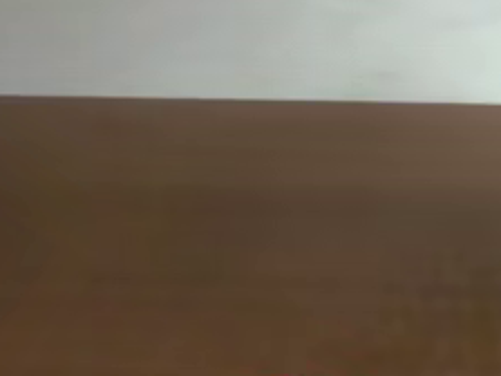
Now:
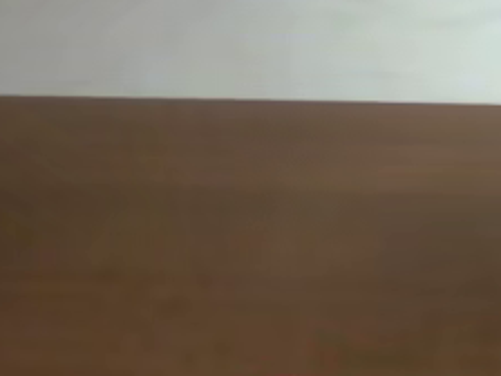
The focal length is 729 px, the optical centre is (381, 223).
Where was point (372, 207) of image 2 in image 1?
[373, 207]
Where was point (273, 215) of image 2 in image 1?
[274, 216]
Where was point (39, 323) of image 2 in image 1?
[39, 322]
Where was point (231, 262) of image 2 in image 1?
[232, 262]
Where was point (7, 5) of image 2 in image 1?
[9, 5]
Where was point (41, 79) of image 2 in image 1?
[42, 79]
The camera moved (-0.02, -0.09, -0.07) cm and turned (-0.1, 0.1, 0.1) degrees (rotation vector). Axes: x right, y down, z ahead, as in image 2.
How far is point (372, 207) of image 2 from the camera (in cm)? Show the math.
Same point in image 1: (373, 207)
Lens distortion: small
Corrected for the turn = (373, 207) rotated by (0.1, -0.1, -0.1) degrees = (372, 206)
Shift in y = 206 − 207 = -1 px, too small to triangulate
Depth ≈ 48.0 cm
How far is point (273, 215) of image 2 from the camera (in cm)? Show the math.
Same point in image 1: (274, 216)
Lens distortion: small
Corrected for the turn = (274, 216) rotated by (0.1, -0.1, -0.1) degrees = (273, 215)
Shift in x = 273 − 273 = 0 px, too small to triangulate
Depth ≈ 47.0 cm
